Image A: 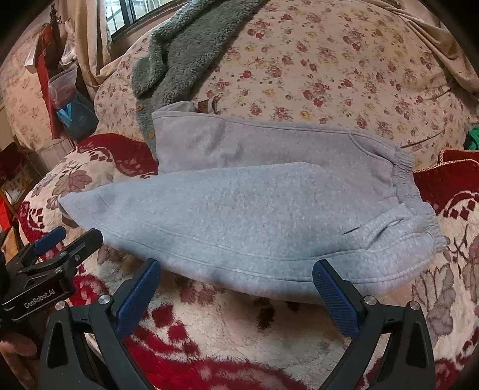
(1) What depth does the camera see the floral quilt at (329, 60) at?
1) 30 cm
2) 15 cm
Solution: 1
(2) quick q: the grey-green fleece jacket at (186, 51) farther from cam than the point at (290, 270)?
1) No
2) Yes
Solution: 2
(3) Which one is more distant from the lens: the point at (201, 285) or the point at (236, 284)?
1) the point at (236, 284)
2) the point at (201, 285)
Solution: 2
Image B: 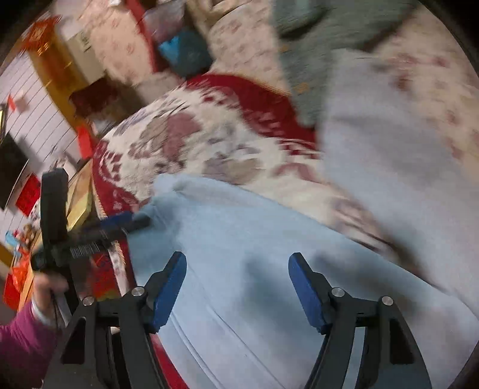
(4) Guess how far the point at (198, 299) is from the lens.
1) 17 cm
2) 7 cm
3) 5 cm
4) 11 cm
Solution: 1
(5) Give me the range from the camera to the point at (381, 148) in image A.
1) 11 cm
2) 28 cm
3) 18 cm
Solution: 2
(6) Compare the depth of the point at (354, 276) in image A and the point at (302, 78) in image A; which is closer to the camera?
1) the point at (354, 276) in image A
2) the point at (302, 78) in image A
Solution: 1
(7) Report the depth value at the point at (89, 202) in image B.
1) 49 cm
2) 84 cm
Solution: 1
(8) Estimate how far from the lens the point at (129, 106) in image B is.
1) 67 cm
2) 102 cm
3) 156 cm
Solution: 2
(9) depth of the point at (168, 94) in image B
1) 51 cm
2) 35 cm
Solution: 1
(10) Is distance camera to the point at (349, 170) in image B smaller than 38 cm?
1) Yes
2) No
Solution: 1
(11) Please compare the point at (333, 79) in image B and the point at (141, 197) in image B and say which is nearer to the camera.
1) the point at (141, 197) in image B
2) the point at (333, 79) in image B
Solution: 2
